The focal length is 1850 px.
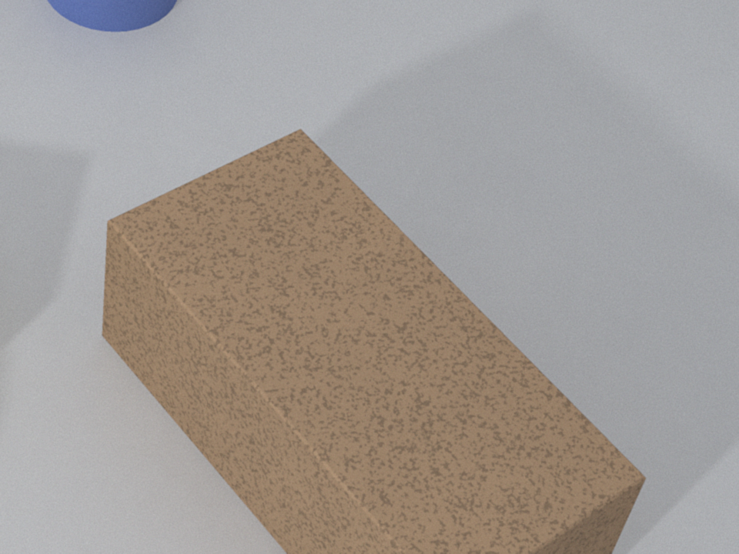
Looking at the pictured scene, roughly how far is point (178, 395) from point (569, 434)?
143 millimetres

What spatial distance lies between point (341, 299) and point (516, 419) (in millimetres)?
74

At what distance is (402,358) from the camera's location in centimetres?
62.2

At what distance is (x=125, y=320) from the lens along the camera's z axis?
2.194 feet

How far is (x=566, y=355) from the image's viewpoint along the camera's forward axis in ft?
2.359

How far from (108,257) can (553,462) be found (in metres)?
0.175

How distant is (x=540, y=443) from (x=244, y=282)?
0.115 meters

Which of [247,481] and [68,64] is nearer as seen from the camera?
[247,481]

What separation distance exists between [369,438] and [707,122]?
28.9 cm

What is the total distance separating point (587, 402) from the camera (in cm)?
70.6

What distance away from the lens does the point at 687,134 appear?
2.652ft

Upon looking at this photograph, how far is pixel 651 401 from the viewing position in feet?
2.330

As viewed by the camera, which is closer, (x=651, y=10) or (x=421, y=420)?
(x=421, y=420)

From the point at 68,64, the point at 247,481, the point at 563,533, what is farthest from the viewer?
the point at 68,64

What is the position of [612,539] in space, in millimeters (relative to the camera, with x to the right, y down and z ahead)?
(83, 89, 629)

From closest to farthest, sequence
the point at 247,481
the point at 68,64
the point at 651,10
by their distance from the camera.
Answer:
the point at 247,481
the point at 68,64
the point at 651,10

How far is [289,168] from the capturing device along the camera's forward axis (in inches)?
26.39

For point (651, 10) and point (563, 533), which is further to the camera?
point (651, 10)

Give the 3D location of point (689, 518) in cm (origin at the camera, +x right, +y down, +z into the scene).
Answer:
(11.7, 8.9, 67.7)

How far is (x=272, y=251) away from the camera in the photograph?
64.4 cm

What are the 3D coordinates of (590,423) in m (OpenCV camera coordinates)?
(0.074, 0.049, 0.615)

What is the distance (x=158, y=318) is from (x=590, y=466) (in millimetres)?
158

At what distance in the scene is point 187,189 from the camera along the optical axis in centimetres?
65.7
